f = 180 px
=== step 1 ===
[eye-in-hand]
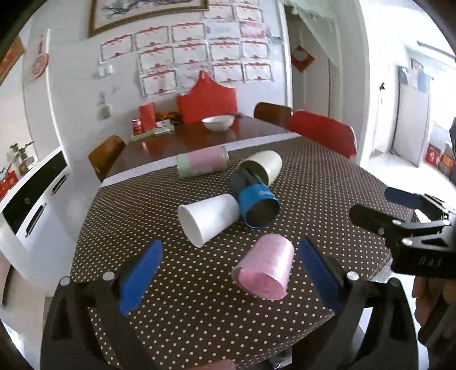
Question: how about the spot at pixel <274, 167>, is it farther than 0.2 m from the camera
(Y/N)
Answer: Y

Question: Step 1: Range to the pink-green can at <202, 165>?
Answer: Around 0.447 m

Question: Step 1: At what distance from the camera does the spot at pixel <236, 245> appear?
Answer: Around 0.280 m

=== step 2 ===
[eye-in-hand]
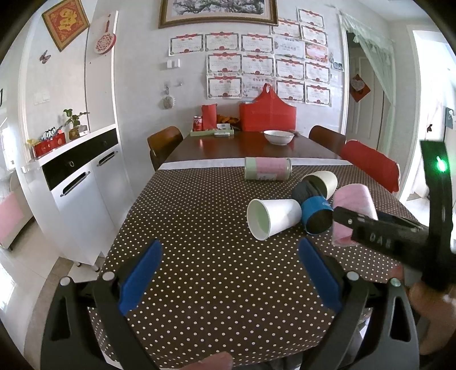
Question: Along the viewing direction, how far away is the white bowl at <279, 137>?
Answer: Around 0.850 m

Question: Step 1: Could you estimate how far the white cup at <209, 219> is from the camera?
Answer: Around 0.260 m

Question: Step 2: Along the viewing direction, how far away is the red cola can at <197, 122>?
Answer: Around 1.171 m

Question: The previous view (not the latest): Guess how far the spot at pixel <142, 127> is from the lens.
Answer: Around 1.059 m

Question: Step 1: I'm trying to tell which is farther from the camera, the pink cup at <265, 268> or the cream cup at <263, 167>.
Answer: The cream cup

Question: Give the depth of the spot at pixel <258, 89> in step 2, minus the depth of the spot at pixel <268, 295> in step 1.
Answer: 1.051 m

